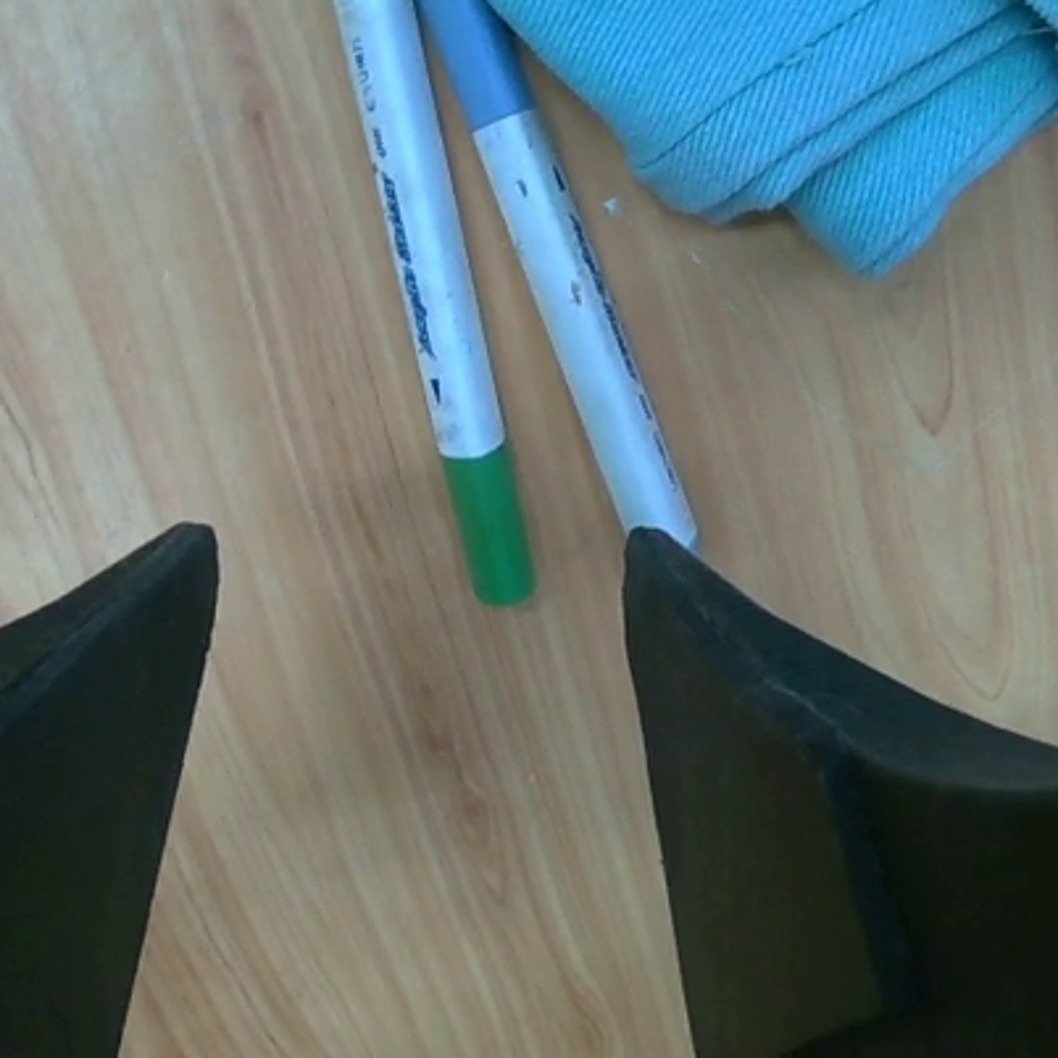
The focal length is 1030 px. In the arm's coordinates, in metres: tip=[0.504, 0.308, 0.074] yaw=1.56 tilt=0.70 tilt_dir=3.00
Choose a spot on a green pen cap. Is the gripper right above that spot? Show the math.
Green pen cap: pixel (482, 480)
Where the gripper would land: (398, 476)
Error right in the picture ~ 0.014 m
Error up in the picture ~ 0.001 m
Picture right, in the arm's axes = (cos(yaw), sin(yaw)) = (cos(1.56), sin(1.56)) = (0.011, 1.000)
Picture up, in the arm's axes = (-sin(yaw), cos(yaw)) = (-1.000, 0.011)
Move = error right * picture right + error up * picture up = 0.014 * (0.011, 1.000) + 0.001 * (-1.000, 0.011) = (-0.001, 0.014) m
Target = tip + move = (0.504, 0.308) + (-0.001, 0.014) = (0.503, 0.322) m
Distance to move = sqrt((-0.001)**2 + 0.014**2) = 0.014 m
Lined up (within 0.02 m)? 0.014 < 0.02, so yes
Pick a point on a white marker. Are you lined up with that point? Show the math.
White marker: pixel (477, 46)
Where the gripper would land: (398, 476)
Error right in the picture ~ 0.012 m
Error up in the picture ~ 0.077 m
Picture right, in the arm's axes = (cos(yaw), sin(yaw)) = (cos(1.56), sin(1.56)) = (0.011, 1.000)
Picture up, in the arm's axes = (-sin(yaw), cos(yaw)) = (-1.000, 0.011)
Move = error right * picture right + error up * picture up = 0.012 * (0.011, 1.000) + 0.077 * (-1.000, 0.011) = (-0.077, 0.013) m
Target = tip + move = (0.504, 0.308) + (-0.077, 0.013) = (0.427, 0.321) m
Distance to move = sqrt((-0.077)**2 + 0.013**2) = 0.078 m
Lined up (within 0.02 m)? 0.078 >= 0.02, so no
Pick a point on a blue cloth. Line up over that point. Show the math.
Blue cloth: pixel (817, 3)
Where the gripper would land: (398, 476)
Error right in the picture ~ 0.063 m
Error up in the picture ~ 0.082 m
Picture right, in the arm's axes = (cos(yaw), sin(yaw)) = (cos(1.56), sin(1.56)) = (0.011, 1.000)
Picture up, in the arm's axes = (-sin(yaw), cos(yaw)) = (-1.000, 0.011)
Move = error right * picture right + error up * picture up = 0.063 * (0.011, 1.000) + 0.082 * (-1.000, 0.011) = (-0.081, 0.064) m
Target = tip + move = (0.504, 0.308) + (-0.081, 0.064) = (0.423, 0.372) m
Distance to move = sqrt((-0.081)**2 + 0.064**2) = 0.103 m
Already lined up (within 0.02 m)? 0.103 >= 0.02, so no
